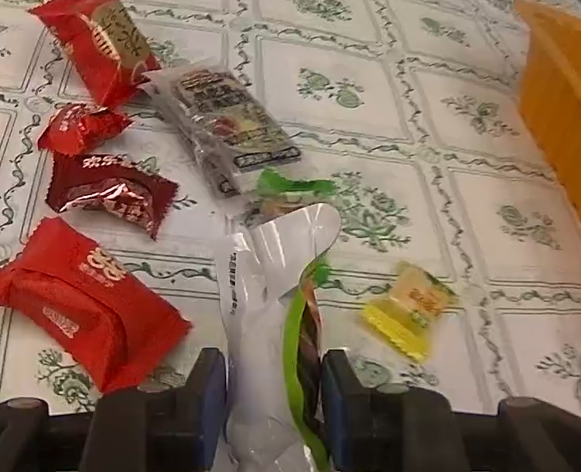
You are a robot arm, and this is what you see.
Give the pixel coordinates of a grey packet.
[225, 113]
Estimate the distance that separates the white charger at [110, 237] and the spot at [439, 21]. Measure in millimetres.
I can't find the white charger in this picture.
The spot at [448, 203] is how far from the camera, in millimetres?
286 millimetres.
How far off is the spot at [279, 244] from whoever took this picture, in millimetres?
163 millimetres.
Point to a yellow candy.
[412, 308]
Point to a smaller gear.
I can't see the smaller gear here.
